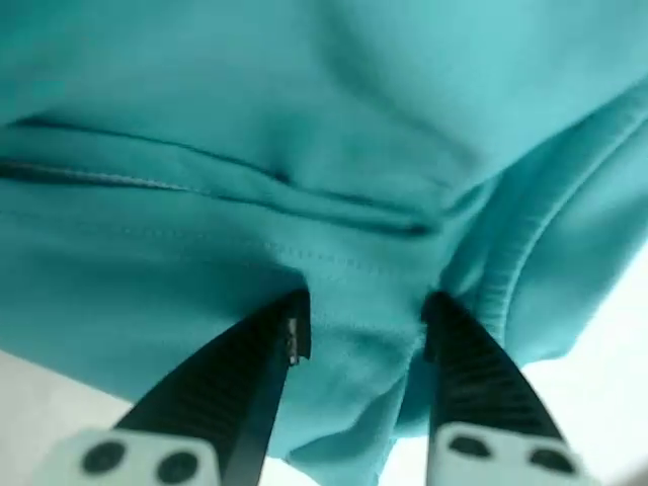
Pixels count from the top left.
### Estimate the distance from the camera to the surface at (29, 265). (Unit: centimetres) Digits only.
12.0

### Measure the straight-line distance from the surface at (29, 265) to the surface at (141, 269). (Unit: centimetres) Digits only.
2.8

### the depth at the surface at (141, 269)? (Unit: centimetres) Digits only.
12.4

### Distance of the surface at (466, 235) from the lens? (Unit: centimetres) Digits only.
12.0

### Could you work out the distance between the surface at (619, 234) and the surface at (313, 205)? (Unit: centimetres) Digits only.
7.6

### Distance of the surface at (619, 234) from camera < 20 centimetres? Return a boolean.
true

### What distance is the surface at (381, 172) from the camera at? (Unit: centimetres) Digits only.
11.1

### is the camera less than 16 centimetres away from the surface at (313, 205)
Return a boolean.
true

